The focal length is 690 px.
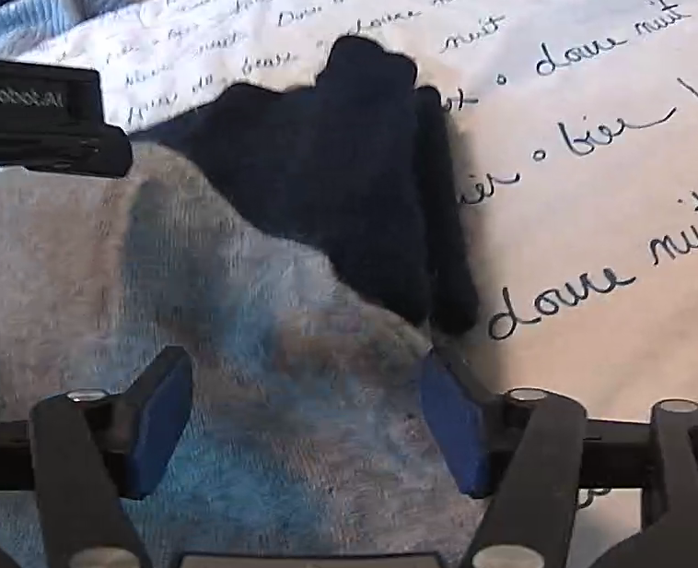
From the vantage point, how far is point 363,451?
0.522 feet

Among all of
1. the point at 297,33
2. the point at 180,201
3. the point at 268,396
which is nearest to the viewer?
the point at 268,396

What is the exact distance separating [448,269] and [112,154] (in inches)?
4.10

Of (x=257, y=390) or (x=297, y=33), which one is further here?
(x=297, y=33)

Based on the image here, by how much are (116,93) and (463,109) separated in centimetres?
24.2

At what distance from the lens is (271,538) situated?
0.149m

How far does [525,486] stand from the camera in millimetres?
75

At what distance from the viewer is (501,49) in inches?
11.33

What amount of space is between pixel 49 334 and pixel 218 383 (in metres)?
0.065

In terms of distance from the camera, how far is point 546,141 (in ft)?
0.765

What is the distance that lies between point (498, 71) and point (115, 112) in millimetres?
226

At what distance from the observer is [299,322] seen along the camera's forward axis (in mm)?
173

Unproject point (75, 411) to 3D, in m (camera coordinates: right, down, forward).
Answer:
(-0.037, 0.018, 0.090)

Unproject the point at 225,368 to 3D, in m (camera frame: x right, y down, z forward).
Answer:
(-0.034, 0.024, 0.191)

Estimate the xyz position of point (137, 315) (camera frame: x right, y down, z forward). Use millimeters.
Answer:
(-64, 10, 205)

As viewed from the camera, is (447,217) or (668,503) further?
(447,217)

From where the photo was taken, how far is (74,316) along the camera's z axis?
211 millimetres

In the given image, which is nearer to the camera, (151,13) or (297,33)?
(297,33)

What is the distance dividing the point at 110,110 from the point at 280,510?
307 millimetres

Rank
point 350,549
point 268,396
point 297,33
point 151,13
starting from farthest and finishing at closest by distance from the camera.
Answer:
point 151,13, point 297,33, point 268,396, point 350,549

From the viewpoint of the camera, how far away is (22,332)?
0.698 ft

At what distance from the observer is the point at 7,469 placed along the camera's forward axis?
0.280 ft
